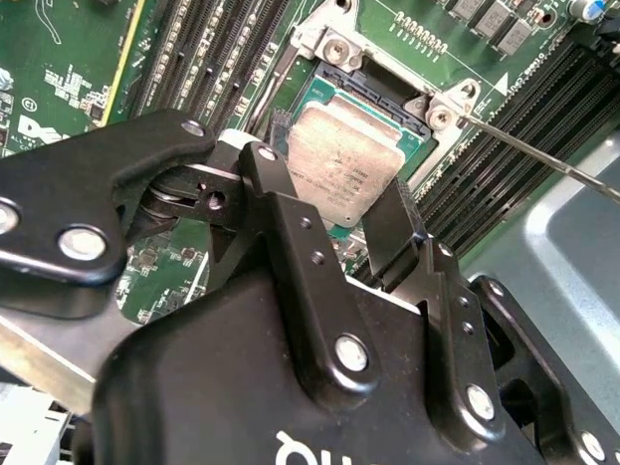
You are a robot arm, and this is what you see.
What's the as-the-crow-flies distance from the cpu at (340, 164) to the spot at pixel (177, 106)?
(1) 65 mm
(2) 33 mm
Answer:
(1) 65 mm
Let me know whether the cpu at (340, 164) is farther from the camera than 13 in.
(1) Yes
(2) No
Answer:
(2) No
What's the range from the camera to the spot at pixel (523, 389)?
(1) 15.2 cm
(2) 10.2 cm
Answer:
(2) 10.2 cm
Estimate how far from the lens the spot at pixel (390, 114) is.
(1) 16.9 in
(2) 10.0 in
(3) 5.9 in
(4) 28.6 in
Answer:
(3) 5.9 in
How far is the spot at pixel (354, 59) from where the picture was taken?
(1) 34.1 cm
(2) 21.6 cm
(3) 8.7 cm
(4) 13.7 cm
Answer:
(4) 13.7 cm
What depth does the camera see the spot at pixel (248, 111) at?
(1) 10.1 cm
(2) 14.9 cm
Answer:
(2) 14.9 cm
